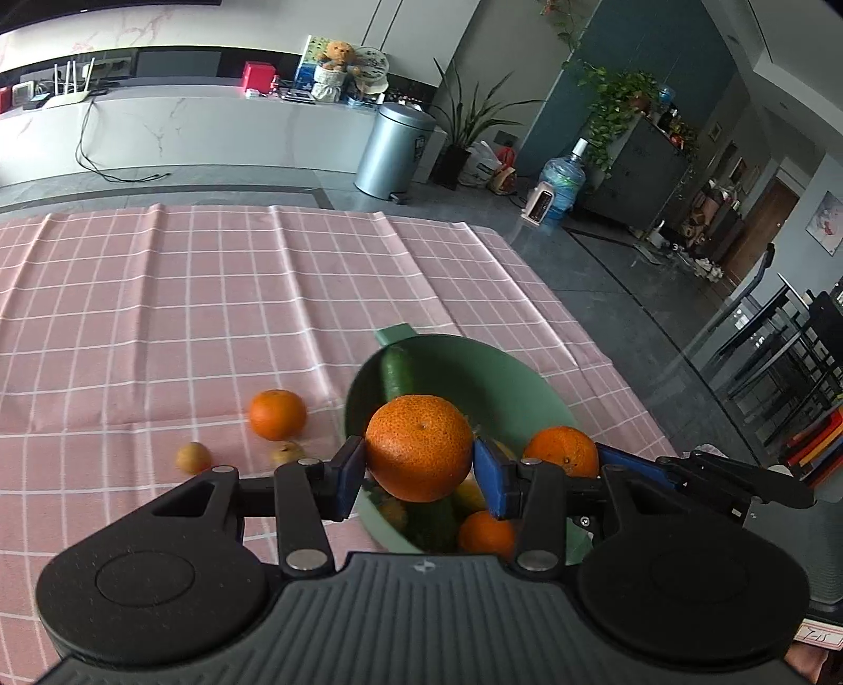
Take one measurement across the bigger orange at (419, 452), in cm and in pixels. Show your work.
Real size ~ 4.4 cm
Edges: (419, 394), (419, 502)
Size in pixels = 502 - 394 = 108 px
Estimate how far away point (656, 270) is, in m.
2.786
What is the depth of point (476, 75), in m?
1.743
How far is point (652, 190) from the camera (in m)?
2.675
